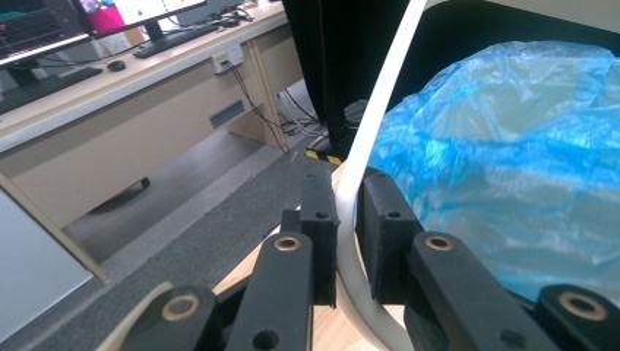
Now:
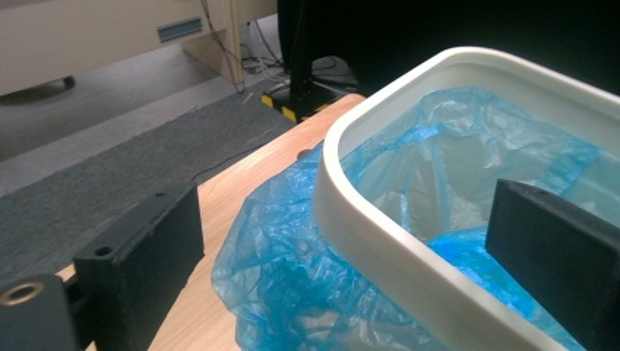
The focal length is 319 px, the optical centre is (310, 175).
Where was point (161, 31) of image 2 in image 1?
[212, 119]
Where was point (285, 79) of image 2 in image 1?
[323, 132]
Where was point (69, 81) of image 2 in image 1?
[145, 181]
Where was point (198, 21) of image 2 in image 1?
[239, 103]
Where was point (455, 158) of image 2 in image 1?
[497, 102]
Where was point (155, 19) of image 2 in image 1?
[206, 111]
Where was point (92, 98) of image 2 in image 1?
[165, 191]
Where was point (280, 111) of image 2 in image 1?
[326, 160]
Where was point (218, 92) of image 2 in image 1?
[267, 159]
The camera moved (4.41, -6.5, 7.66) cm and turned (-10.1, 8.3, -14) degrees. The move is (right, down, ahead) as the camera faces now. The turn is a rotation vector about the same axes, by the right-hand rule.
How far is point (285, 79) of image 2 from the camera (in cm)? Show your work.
In image 1: (323, 132)
Lens distortion: small
Without the rotation = (323, 132) rotated by (10.1, -8.3, 14) degrees = (294, 72)
Shift in x = 294 − 285 = 9 px, too small to triangulate
Depth by eye ≈ 176.4 cm
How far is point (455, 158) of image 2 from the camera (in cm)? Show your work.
In image 1: (497, 102)
Lens distortion: small
Without the rotation = (497, 102) rotated by (10.1, -8.3, 14) degrees = (464, 90)
Shift in y = 90 − 158 = -68 px
Pixels from centre = 90 − 175 = -85 px
Depth = (focal length × move down − pixels from centre × move ahead) ÷ shift = (319 × (-6.5) − (-85) × 7.66) ÷ (-68) = (-2073.5 − (-651.1)) ÷ (-68) = -1422.4 ÷ (-68) = 20.9 cm
